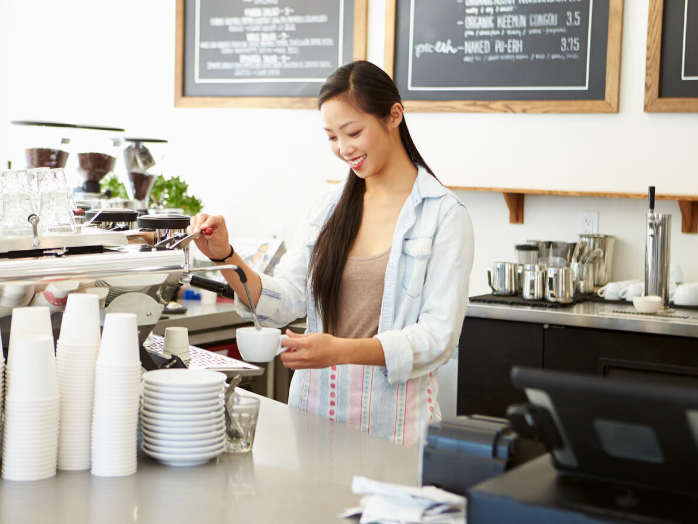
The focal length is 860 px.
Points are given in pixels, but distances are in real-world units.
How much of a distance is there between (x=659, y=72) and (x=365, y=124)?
5.68 feet

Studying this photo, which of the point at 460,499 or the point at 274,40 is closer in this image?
the point at 460,499

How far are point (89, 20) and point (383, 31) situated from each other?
1711mm

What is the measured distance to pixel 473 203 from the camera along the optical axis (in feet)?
11.9

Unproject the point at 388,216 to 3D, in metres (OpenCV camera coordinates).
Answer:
(0.09, -0.11, 2.09)

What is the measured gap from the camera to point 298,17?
3.98 m

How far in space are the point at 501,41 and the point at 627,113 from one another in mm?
590

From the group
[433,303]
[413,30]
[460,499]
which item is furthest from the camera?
[413,30]

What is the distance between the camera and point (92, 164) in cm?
384

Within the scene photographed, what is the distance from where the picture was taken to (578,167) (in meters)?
3.40

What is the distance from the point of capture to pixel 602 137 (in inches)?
132

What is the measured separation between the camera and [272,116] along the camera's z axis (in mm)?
4071

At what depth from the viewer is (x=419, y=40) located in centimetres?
367

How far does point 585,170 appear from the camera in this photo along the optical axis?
3.39 m

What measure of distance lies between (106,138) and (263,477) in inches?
136

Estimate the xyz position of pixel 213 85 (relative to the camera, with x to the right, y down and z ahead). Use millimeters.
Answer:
(-659, -855, 4199)

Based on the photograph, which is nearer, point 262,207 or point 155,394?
point 155,394

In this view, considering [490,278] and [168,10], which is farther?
[168,10]

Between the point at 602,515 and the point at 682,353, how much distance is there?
1.97m

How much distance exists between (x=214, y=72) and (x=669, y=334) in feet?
8.18

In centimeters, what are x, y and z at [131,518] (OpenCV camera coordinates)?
(-33, 38, 130)

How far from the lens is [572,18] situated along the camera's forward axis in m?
3.36

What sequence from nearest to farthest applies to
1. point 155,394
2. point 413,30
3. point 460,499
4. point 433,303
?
point 460,499
point 155,394
point 433,303
point 413,30
